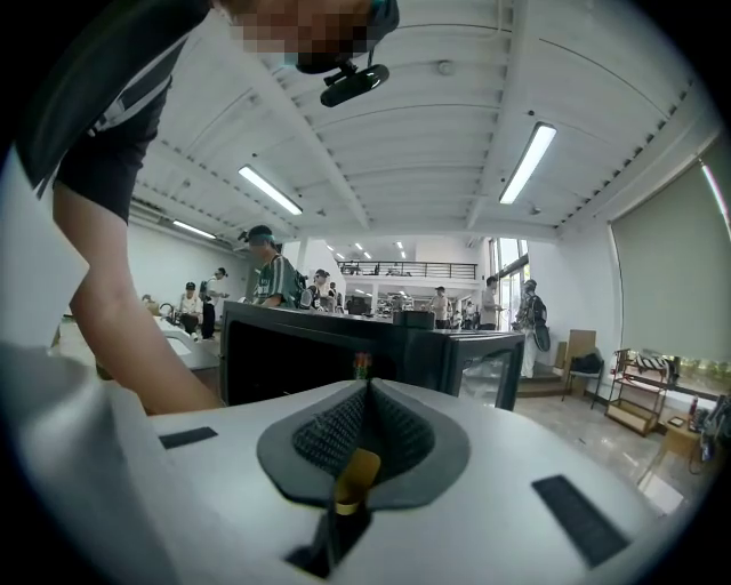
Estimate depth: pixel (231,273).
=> 4.802 m
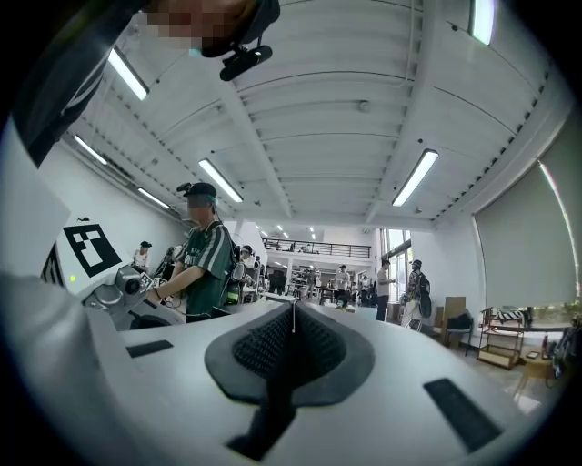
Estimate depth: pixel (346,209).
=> 3.447 m
